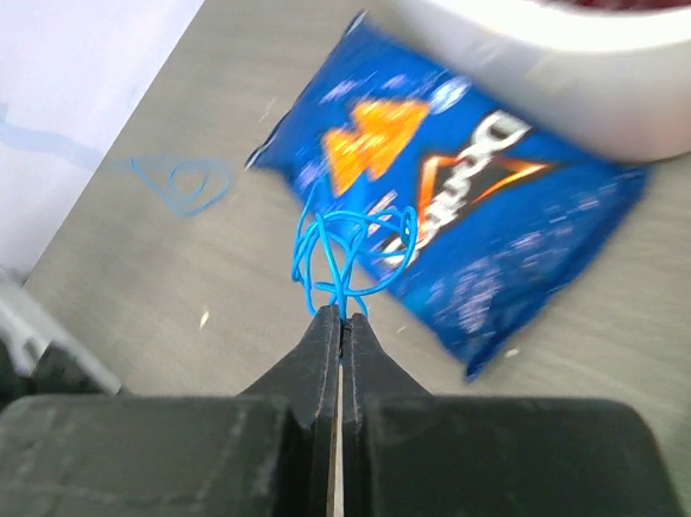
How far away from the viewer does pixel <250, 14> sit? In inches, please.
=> roughly 23.7 in
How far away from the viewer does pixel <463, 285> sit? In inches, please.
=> roughly 12.0 in
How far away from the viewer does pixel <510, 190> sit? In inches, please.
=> roughly 12.0 in
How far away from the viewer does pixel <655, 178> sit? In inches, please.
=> roughly 11.9 in
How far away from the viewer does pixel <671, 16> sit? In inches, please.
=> roughly 7.3 in
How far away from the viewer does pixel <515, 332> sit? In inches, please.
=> roughly 11.3 in
